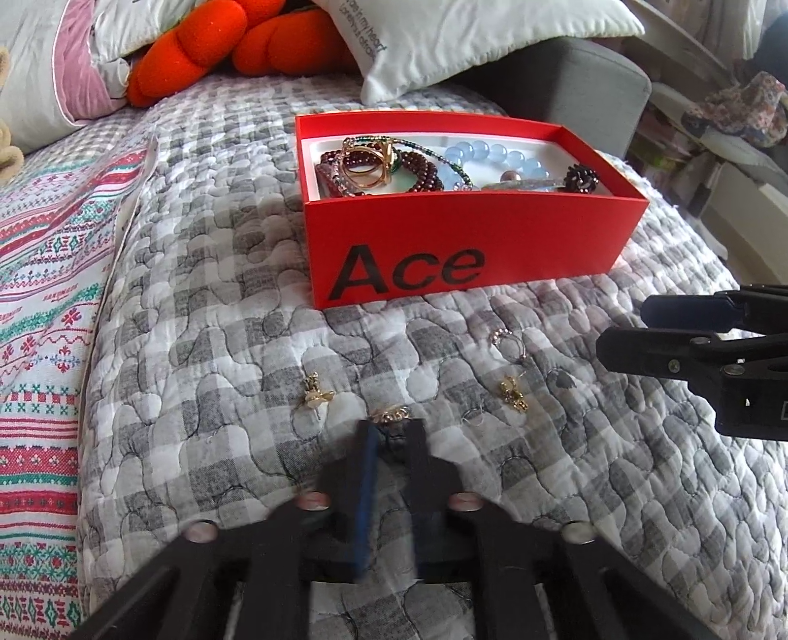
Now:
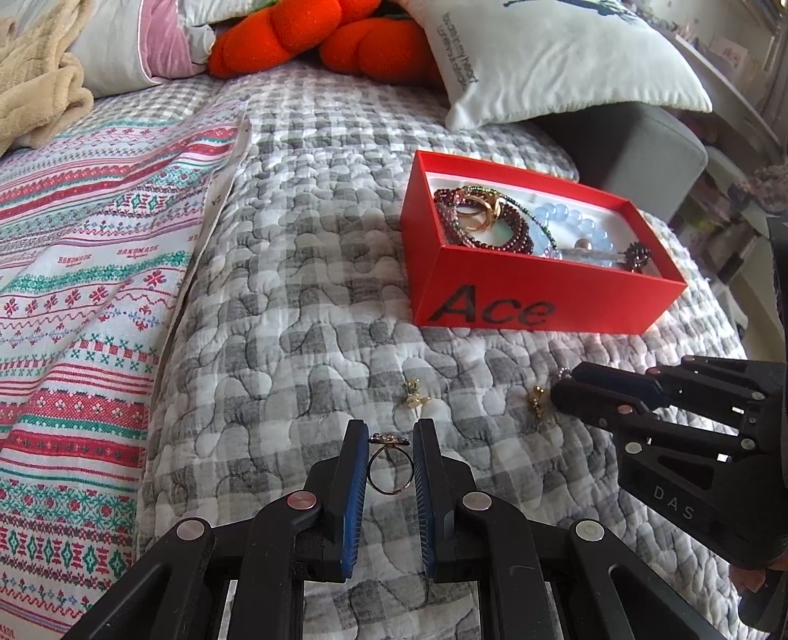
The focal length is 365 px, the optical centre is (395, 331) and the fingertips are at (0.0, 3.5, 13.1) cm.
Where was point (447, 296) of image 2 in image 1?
[340, 265]
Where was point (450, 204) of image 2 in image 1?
[332, 161]
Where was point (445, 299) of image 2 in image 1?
[339, 268]
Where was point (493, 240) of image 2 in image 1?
[392, 191]
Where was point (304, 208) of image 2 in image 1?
[198, 210]
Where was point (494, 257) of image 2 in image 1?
[379, 202]
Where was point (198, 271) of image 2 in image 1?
[106, 299]
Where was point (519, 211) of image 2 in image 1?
[423, 154]
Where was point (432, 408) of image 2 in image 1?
[339, 404]
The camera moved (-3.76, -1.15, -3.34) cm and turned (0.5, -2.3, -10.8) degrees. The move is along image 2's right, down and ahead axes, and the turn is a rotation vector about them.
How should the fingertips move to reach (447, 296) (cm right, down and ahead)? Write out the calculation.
In image 1: (340, 265)
Lens distortion: small
Corrected for the turn = (340, 265) rotated by (-0.5, 2.3, 10.8) degrees = (368, 261)
Disparity in x = 368 - 447 = -79 px
Pixels from centre = 368 - 395 = -27 px
Depth = (focal length × move right - pixels from centre × move ahead) / disparity = (365 × (-3.76) - (-27) × (-3.34)) / (-79) = (-1372.4 - 90.18) / (-79) = -1462.58 / (-79) = 18.5 cm
Right of the camera = (x - centre x) × depth / focal length = (447 - 395) × 18.5 / 365 = 2.6 cm
Down from the camera = (y - centre y) × depth / focal length = (296 - 331) × 18.5 / 365 = -1.8 cm
From the fingertips = (right, down, depth) - fingertips = (2.6, -1.8, 18.5) - (0.0, 3.5, 13.1) = (2.6, -5.3, 5.4) cm
If I closed now, would that point be between the fingertips? no
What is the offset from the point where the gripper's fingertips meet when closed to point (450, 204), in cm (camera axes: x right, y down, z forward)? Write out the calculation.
In image 1: (332, 161)
Lens distortion: too large to triangulate
Depth ≈ 19.7 cm
Right of the camera ≈ 3.2 cm
Down from the camera ≈ -7.2 cm
From the fingertips = (right, down, depth) - fingertips = (3.2, -7.2, 19.7) - (0.0, 3.5, 13.1) = (3.2, -10.7, 6.6) cm
If I closed now, would that point be between the fingertips? no
